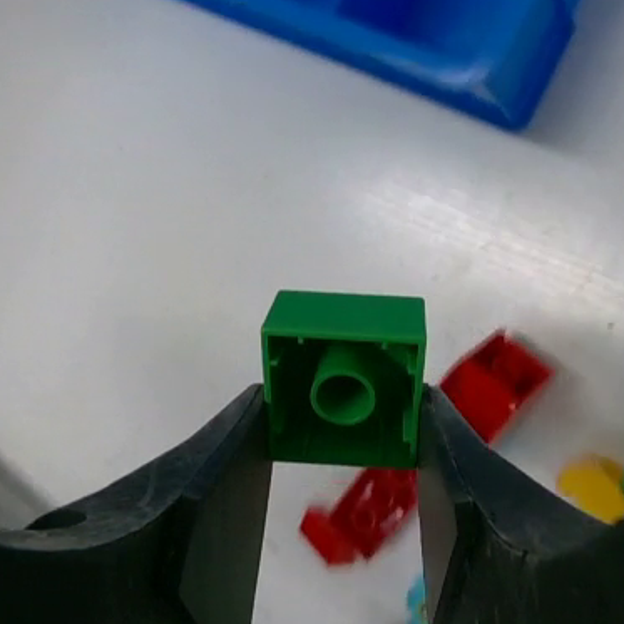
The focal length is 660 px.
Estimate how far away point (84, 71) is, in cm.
44.6
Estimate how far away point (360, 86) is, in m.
0.355
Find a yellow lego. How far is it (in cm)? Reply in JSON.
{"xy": [591, 480], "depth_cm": 27.3}
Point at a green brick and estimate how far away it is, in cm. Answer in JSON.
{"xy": [342, 355], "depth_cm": 13.3}
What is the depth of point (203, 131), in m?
0.401
